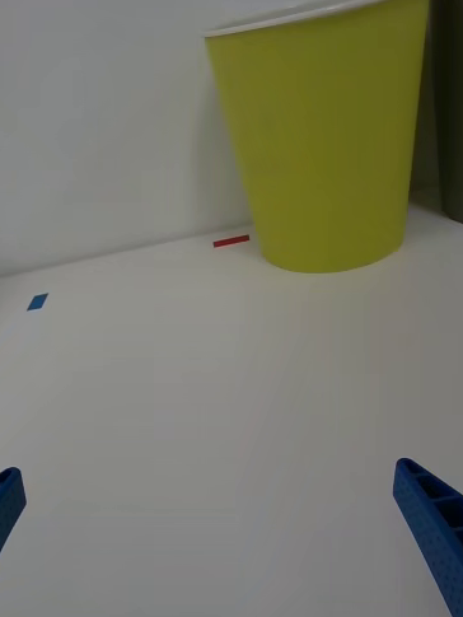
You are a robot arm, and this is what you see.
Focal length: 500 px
Point column 230, row 274 vs the light green bin seen at column 323, row 130: is the first one farther from the camera? Yes or no? Answer: Yes.
Please report the distance between the lens and point column 141, row 169. In centimeters, please. Answer: 62.6 cm.
Which of these is closer to the viewer: point column 33, row 368 or point column 424, row 328? Answer: Point column 424, row 328.
Which is nearer in depth, point column 239, row 606 or point column 101, row 3? Answer: Point column 239, row 606.
Give me the range from the camera to point column 372, row 489. In centimeters, please. Answer: 28.2 cm.
What's the distance between point column 141, row 169 and the light green bin seen at column 323, row 130 (centimeters)? Answer: 27.5 cm.
